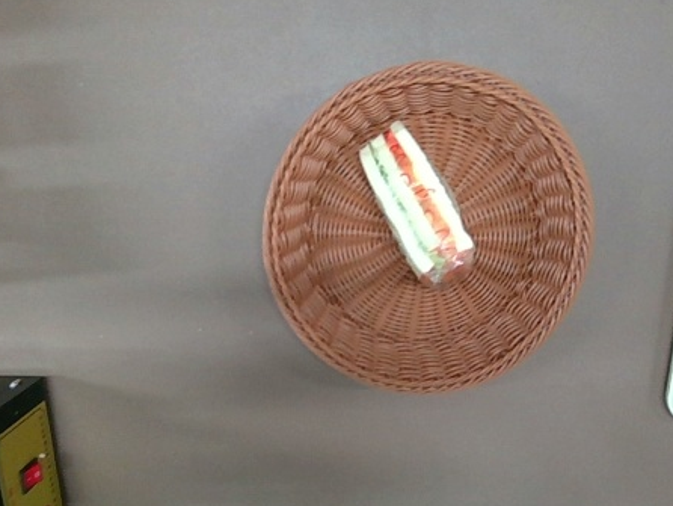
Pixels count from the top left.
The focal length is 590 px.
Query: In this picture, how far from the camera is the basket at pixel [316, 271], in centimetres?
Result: approx. 57.6 centimetres
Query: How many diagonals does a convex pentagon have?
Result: A convex pentagon has five diagonals.
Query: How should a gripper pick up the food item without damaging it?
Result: Grip it gently across its narrow sides, using light force so the soft bread isn't crushed.
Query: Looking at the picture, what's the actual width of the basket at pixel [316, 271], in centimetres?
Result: approx. 29.2 centimetres
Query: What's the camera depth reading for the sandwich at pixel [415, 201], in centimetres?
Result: approx. 47.4 centimetres
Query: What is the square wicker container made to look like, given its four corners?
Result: It's round, with no corners.
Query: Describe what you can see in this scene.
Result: A brown woven container sits on a plain grey surface with a wrapped sandwich lying inside it. At the lower left is part of a black and yellow device with a red switch, and the edge of a pale object shows at the right.
